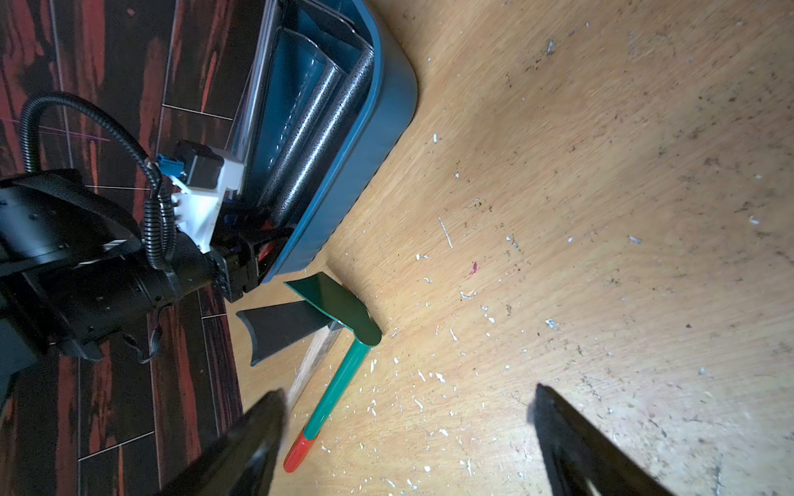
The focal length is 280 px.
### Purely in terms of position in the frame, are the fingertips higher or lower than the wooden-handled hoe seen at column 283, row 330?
Lower.

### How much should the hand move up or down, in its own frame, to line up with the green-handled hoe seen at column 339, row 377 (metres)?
Down by 0.215 m.

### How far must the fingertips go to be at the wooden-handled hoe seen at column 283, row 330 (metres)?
0.247 m.

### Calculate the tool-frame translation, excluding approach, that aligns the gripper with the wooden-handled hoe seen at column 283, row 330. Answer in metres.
Left by 0.131 m and down by 0.124 m.

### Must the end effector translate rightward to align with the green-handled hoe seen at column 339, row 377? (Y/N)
N.

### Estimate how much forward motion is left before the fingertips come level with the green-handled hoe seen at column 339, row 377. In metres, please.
0.187 m.

